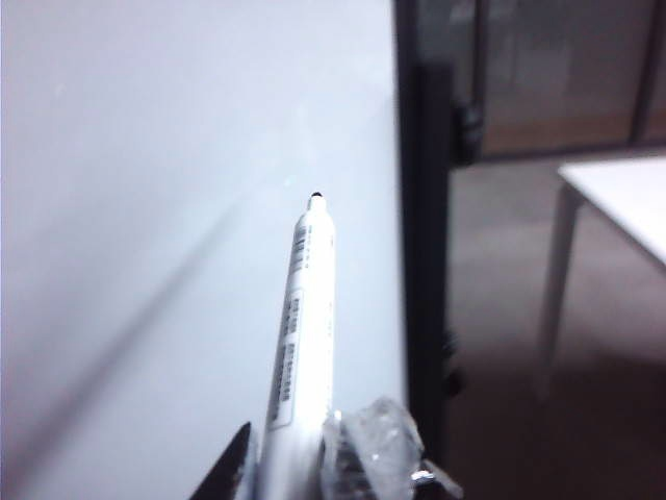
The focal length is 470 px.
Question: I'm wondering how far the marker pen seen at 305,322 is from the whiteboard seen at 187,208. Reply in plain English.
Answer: Looks like 256 mm.

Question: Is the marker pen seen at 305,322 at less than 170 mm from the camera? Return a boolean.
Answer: True

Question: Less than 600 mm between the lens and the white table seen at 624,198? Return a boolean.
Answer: False

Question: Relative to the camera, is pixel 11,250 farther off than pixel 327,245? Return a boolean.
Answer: True

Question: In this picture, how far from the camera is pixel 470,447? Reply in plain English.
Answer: 1399 mm from the camera.

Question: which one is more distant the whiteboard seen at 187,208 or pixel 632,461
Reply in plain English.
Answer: Pixel 632,461 is deeper.

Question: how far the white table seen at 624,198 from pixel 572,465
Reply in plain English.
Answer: That's roughly 797 mm.

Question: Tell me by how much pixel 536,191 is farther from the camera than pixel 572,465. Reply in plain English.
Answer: Pixel 536,191 is farther by 1462 mm.

